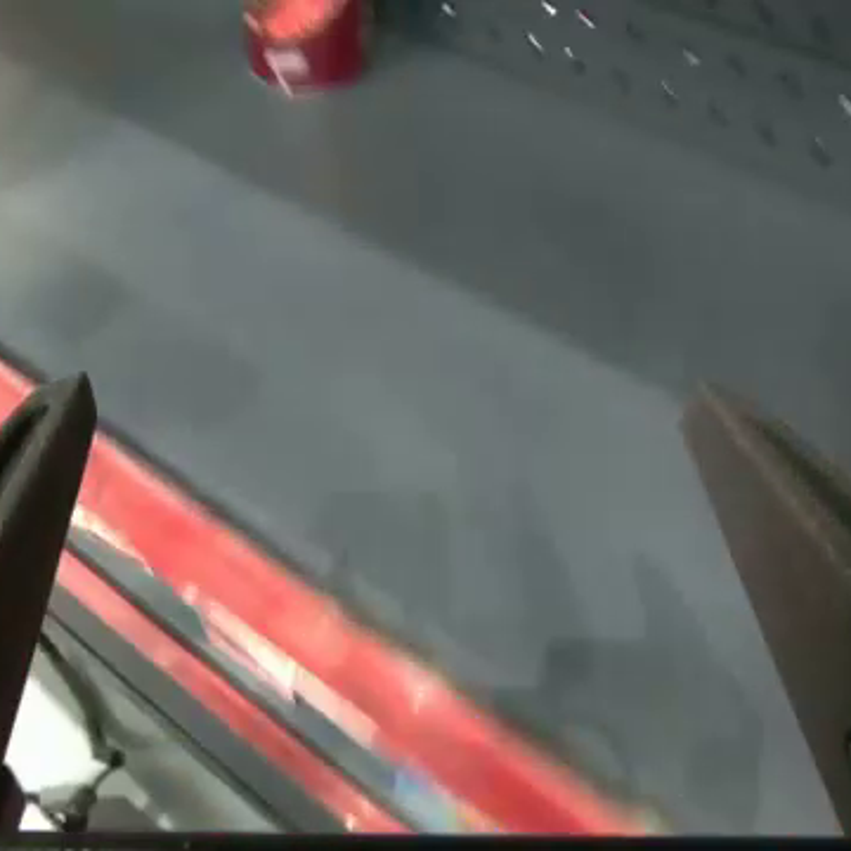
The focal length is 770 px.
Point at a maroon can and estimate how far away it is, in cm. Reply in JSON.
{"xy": [303, 57], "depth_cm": 38.8}
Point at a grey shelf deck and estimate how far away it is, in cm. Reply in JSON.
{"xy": [398, 287], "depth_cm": 32.4}
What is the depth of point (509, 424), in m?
0.29
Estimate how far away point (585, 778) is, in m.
0.23
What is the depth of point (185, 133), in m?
0.38
